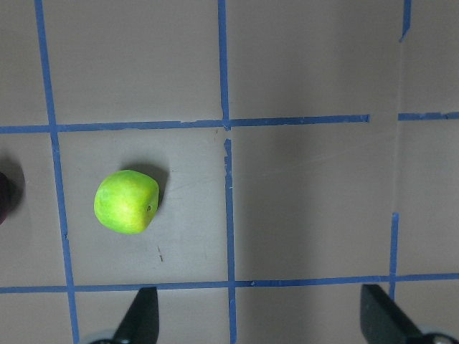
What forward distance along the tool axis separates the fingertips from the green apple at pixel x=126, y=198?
24.2 cm
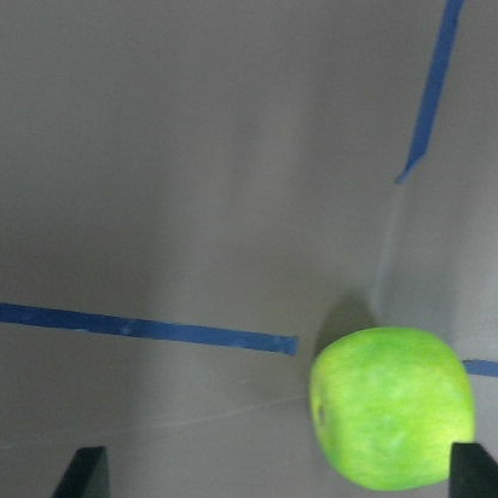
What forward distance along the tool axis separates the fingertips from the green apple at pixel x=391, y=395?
8.2 cm
